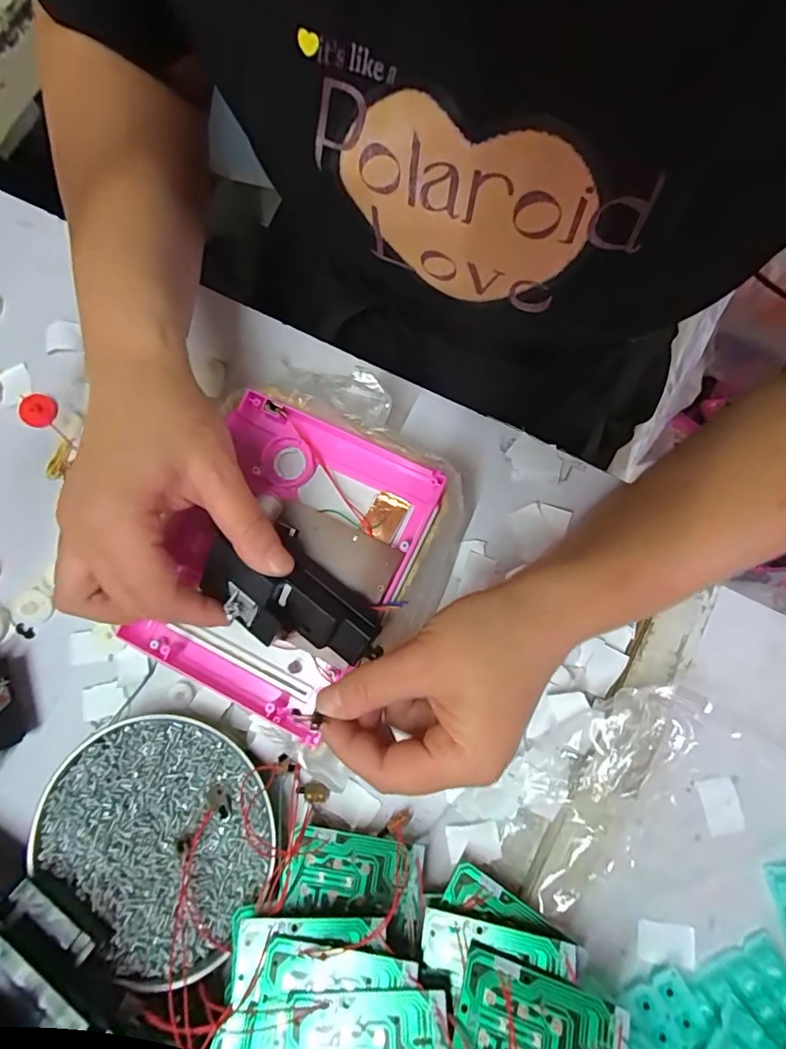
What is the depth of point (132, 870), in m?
0.272
